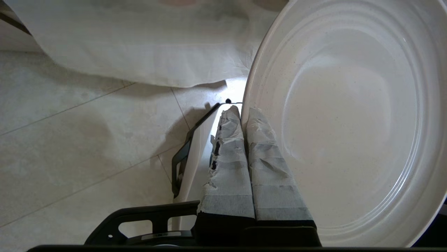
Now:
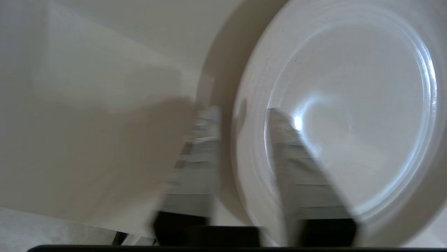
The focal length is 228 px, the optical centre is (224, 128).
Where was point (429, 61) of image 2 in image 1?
out of view
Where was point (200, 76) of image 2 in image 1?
out of view
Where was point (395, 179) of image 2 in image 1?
out of view
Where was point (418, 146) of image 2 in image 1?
out of view
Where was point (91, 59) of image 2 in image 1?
out of view
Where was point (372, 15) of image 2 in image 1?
out of view
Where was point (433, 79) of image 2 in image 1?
out of view
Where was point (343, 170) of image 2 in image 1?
out of view
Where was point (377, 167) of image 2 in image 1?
out of view
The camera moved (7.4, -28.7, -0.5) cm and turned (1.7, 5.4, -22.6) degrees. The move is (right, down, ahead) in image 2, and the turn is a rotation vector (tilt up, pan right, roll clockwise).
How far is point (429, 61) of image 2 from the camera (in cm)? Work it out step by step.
In image 1: out of view, so can't triangulate
Depth ≈ 18.2 cm
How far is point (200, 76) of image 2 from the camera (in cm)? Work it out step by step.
In image 1: out of view, so can't triangulate
Depth ≈ 13.9 cm
